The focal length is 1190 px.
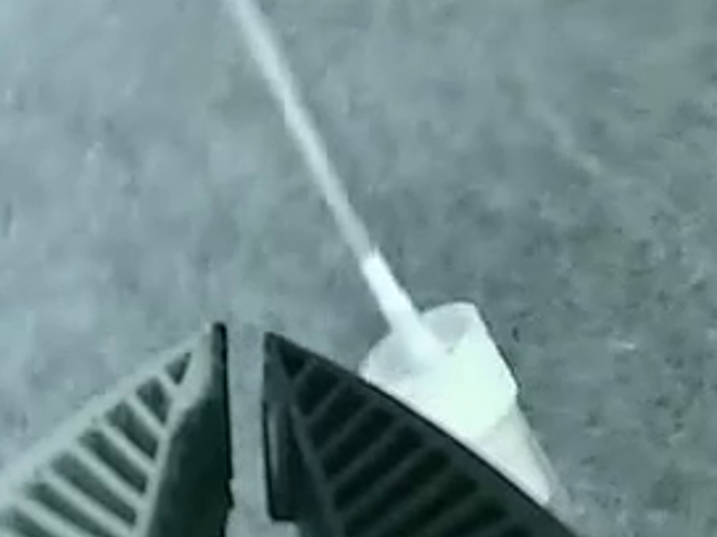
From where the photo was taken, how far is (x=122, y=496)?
0.11 meters

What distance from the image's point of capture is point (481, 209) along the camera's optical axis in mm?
228

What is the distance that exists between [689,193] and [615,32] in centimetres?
3.6

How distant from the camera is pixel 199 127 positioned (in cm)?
21.5

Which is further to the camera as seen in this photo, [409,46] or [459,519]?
[409,46]

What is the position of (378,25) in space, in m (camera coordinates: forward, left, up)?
(0.222, -0.004, 0.046)

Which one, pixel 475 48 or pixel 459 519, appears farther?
pixel 475 48

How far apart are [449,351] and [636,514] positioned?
0.05m

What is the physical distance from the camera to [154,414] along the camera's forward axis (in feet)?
0.39

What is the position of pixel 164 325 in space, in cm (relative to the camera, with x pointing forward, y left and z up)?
(21.4, 3.5, -1.0)

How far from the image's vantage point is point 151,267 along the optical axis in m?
0.21

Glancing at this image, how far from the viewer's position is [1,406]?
0.21m

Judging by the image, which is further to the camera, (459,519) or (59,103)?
(59,103)

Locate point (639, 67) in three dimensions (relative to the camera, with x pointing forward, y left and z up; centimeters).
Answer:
(23.5, -5.6, 4.0)

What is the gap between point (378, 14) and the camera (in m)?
0.22

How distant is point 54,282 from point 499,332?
0.08m

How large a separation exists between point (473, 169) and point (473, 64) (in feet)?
0.07

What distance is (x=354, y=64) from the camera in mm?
221

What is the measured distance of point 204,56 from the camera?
215 millimetres

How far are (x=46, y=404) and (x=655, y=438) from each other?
0.12m

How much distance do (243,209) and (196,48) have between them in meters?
0.03
